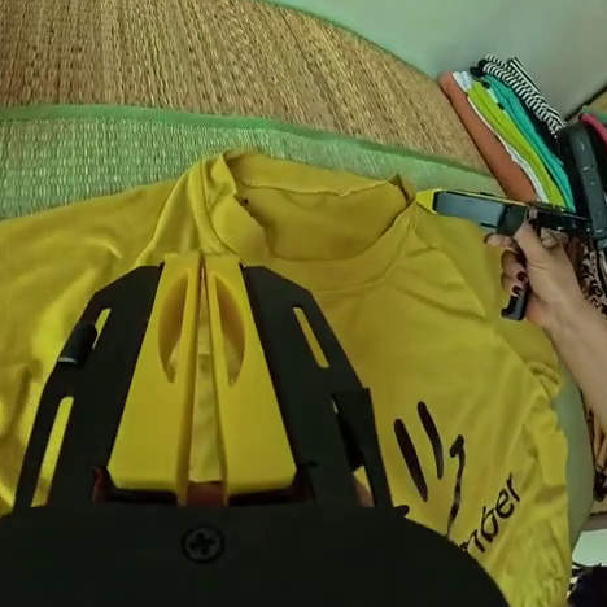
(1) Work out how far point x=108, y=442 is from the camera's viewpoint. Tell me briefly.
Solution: 0.061 m from the camera.
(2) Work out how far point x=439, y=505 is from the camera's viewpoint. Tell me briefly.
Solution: 0.320 m from the camera.
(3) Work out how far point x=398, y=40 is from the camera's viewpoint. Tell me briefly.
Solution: 0.667 m from the camera.
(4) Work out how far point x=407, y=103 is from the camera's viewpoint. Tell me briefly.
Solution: 0.601 m from the camera.
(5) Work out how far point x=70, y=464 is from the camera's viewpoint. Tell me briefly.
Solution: 0.056 m from the camera.
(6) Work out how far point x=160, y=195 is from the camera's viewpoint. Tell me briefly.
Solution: 0.233 m from the camera.
